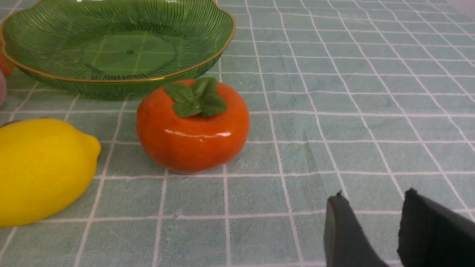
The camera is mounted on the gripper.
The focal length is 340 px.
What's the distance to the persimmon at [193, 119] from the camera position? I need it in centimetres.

Approx. 24.4cm.

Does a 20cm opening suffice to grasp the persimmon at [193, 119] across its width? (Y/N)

Y.

